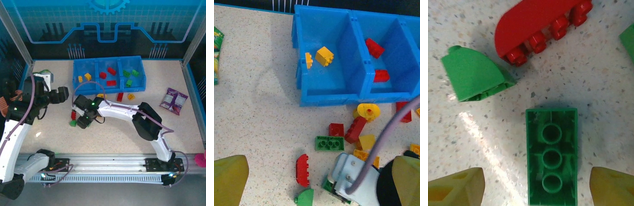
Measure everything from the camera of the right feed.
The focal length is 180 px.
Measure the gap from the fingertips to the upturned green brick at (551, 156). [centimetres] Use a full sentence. The Euclidean distance from the gripper fingertips to the upturned green brick at (551, 156) is 2.9 centimeters.
